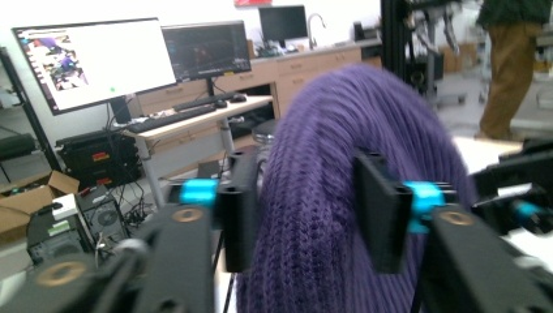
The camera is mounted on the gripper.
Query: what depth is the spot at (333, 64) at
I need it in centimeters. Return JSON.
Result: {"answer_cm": 322.5}
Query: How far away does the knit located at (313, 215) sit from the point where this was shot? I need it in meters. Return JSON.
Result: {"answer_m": 0.110}
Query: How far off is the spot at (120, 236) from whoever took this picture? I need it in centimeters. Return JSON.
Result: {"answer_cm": 143.3}
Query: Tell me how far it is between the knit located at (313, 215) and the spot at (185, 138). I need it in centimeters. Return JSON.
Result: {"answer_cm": 177.7}
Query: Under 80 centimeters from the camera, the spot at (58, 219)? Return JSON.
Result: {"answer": false}
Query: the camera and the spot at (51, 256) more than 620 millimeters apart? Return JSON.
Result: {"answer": true}
